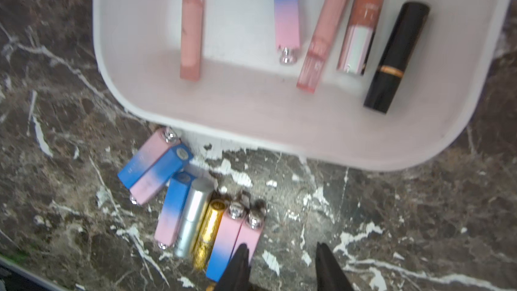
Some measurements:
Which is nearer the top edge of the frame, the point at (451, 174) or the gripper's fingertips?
The point at (451, 174) is closer to the top edge than the gripper's fingertips.

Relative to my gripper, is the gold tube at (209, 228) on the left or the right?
Aligning the TCP with the gold tube at (209, 228) requires a shift to the left.

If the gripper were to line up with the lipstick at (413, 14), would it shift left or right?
For alignment with the lipstick at (413, 14), the direction of travel is right.

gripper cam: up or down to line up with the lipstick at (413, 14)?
The gripper, to aim squarely at the lipstick at (413, 14), must move in the image up.

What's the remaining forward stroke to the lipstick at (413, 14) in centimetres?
Measured along the approach axis, the fingertips are short of the lipstick at (413, 14) by 10.3 centimetres.

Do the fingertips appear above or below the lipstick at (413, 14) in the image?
In the image, the fingertips are below the lipstick at (413, 14).

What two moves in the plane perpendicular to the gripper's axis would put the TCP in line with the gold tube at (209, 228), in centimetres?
To line the gripper up with the gold tube at (209, 228) in its own frame, it should move 7.4 centimetres left and 9.6 centimetres down.

